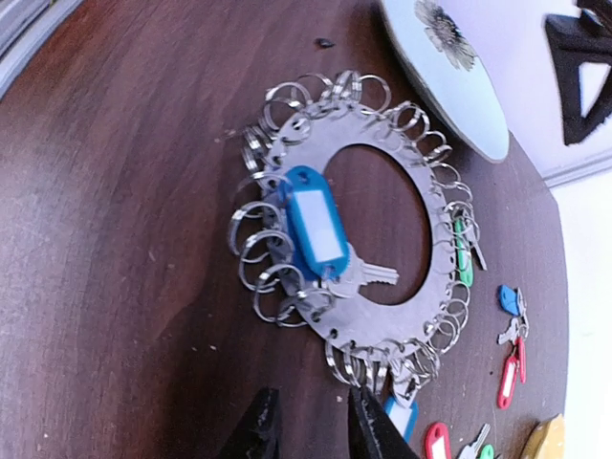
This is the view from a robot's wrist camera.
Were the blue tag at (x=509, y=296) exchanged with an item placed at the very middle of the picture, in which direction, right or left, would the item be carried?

right

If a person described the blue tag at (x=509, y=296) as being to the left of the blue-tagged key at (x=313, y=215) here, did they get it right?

no

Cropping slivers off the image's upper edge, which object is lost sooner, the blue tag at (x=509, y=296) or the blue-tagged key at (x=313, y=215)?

the blue-tagged key

